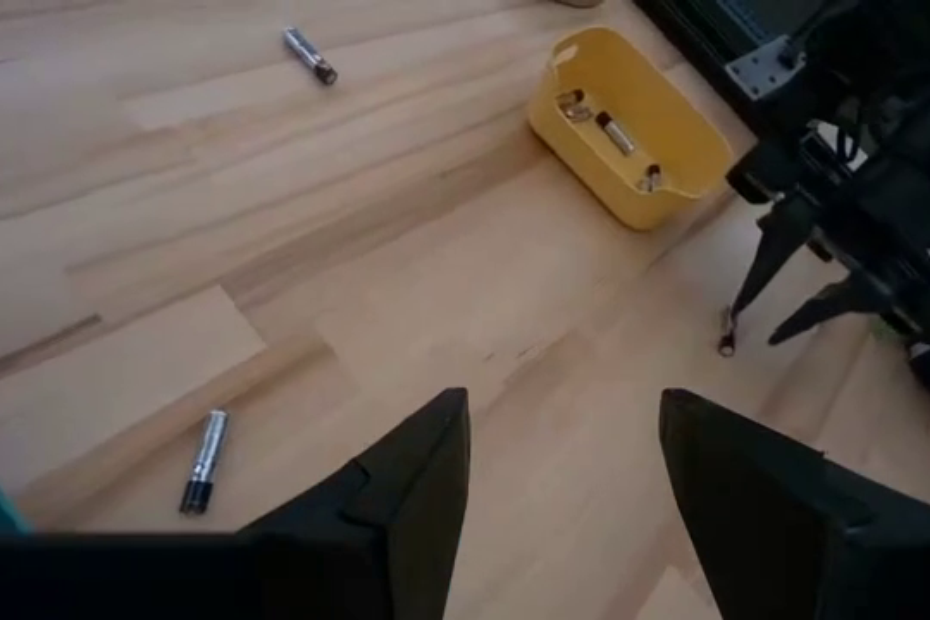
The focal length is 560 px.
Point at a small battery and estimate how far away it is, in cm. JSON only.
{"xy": [197, 489], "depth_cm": 23.1}
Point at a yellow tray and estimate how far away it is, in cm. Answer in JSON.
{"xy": [596, 66], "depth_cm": 46.0}
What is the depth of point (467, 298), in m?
0.342
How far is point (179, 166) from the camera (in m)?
0.298
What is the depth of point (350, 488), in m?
0.067
